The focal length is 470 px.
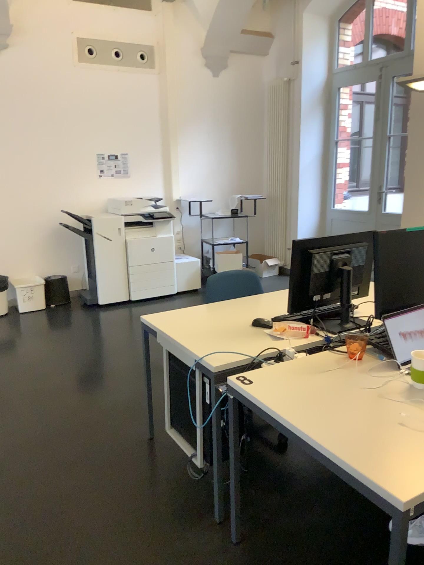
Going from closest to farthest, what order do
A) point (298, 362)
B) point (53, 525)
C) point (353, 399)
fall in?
point (353, 399) < point (298, 362) < point (53, 525)

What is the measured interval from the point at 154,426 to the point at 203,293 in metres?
0.83

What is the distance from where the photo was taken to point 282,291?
3018 millimetres

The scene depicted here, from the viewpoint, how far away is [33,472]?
2395 mm

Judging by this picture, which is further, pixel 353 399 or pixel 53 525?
pixel 53 525

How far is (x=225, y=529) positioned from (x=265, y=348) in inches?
30.7

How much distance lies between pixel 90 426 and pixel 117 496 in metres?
0.68

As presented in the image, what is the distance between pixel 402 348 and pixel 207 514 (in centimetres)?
112

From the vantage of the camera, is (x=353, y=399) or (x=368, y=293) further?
(x=368, y=293)

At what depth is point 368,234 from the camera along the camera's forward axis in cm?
205

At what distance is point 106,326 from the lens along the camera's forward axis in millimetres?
4645

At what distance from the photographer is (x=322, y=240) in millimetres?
2221

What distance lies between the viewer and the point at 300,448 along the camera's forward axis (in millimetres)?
2443

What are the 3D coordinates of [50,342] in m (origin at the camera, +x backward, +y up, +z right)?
(-4.22, -0.59, -1.44)

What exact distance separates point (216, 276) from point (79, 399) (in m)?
1.24

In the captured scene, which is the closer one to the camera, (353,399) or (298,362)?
(353,399)

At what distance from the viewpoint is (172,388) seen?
2383 mm

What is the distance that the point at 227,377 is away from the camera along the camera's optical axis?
1831mm

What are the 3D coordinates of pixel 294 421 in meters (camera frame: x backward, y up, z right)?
(-1.47, -0.45, 0.26)

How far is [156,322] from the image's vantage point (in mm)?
2410

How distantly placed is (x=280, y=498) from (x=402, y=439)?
102 cm

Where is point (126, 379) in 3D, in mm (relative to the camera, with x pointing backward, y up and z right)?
(-3441, -757, -624)

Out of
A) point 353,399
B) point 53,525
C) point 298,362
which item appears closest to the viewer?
point 353,399
